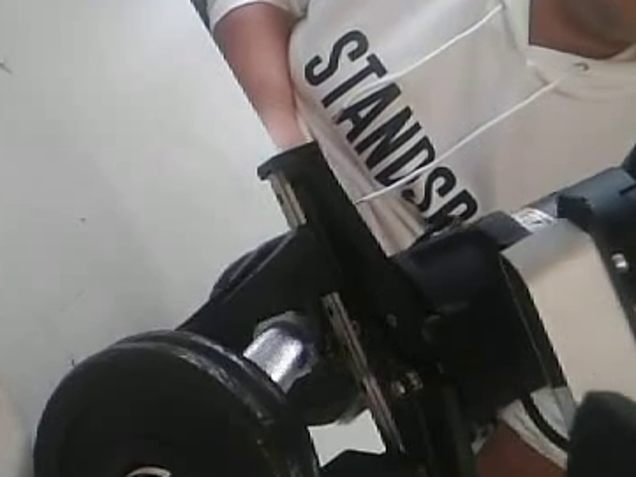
camera-to-person @ 441,50 distance	83.1 cm
the spot at pixel 508,55 z distance from camera	81.8 cm
the spot at pixel 356,168 observed depth	87.6 cm
estimated depth of the spot at pixel 88,34	46.7 cm
Euclidean the person @ 441,50–the spot at pixel 356,168	13.9 cm
